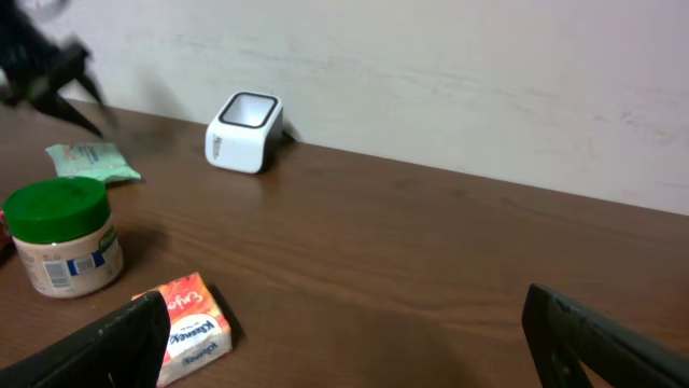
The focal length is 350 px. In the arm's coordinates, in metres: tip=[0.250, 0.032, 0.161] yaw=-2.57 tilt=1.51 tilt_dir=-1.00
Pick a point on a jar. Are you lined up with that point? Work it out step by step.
Jar: pixel (58, 216)
Where the gripper would land if lowered straight down: below the image
Error right in the image ~ -0.199 m
Error up in the image ~ 0.143 m
Image right, in the arm's axes = (cos(yaw), sin(yaw)) = (cos(-2.57), sin(-2.57)) = (-0.841, -0.541)
Image up, in the arm's axes = (-sin(yaw), cos(yaw)) = (0.541, -0.841)
Move = error right * image right + error up * image up = -0.199 * (-0.841, -0.541) + 0.143 * (0.541, -0.841) = (0.245, -0.013) m
Target = tip + move = (0.250, 0.032) + (0.245, -0.013) = (0.495, 0.019) m
Distance to move = sqrt(0.245**2 + (-0.013)**2) = 0.245 m
Lined up (within 0.02 m)? 0.245 >= 0.02, so no
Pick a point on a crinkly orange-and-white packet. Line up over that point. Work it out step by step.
Crinkly orange-and-white packet: pixel (199, 343)
Where the gripper would land if lowered straight down: below the image
Error right in the image ~ -0.084 m
Error up in the image ~ 0.092 m
Image right, in the arm's axes = (cos(yaw), sin(yaw)) = (cos(-2.57), sin(-2.57)) = (-0.841, -0.541)
Image up, in the arm's axes = (-sin(yaw), cos(yaw)) = (0.541, -0.841)
Move = error right * image right + error up * image up = -0.084 * (-0.841, -0.541) + 0.092 * (0.541, -0.841) = (0.120, -0.032) m
Target = tip + move = (0.250, 0.032) + (0.120, -0.032) = (0.370, 0.000) m
Distance to move = sqrt(0.120**2 + (-0.032)**2) = 0.124 m
Lined up already (within 0.02 m)? 0.124 >= 0.02, so no
